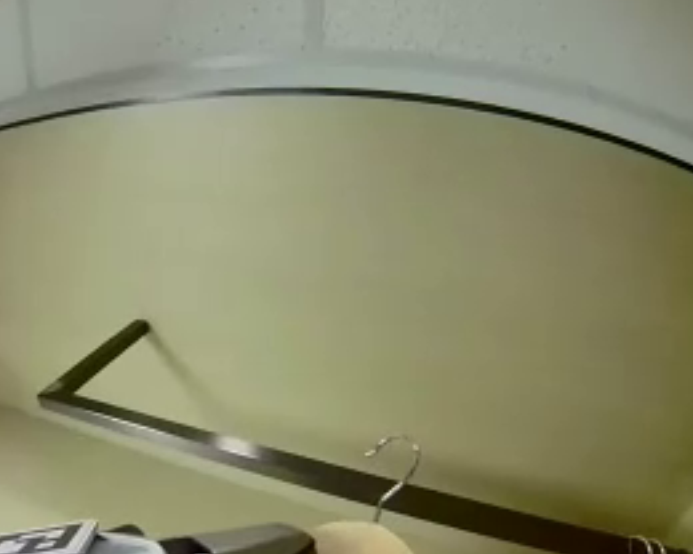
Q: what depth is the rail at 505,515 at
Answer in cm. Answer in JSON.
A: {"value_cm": 29.2}
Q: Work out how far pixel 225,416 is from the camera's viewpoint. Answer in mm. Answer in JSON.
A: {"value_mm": 561}
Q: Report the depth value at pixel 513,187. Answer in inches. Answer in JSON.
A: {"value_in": 16.3}
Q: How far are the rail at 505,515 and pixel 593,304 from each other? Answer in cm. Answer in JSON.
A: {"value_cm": 24.6}
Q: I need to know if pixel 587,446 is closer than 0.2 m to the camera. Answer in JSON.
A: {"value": false}
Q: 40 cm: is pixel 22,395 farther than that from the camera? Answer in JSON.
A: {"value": true}
